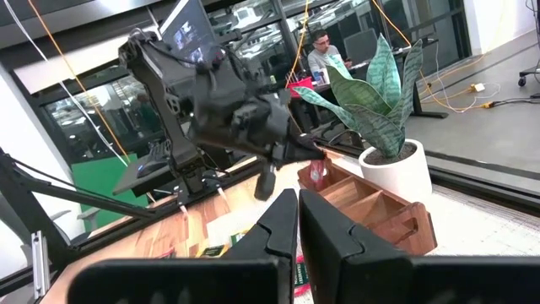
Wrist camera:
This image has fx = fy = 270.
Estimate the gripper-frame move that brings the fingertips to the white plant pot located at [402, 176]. Right 16.1cm, then down 10.4cm, then forward 23.9cm.
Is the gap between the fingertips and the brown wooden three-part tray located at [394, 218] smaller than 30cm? Yep.
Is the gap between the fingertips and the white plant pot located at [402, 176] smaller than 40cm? Yep.
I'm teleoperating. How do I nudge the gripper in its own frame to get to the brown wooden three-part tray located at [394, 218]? Right 11.4cm, then down 10.9cm, then forward 14.8cm.
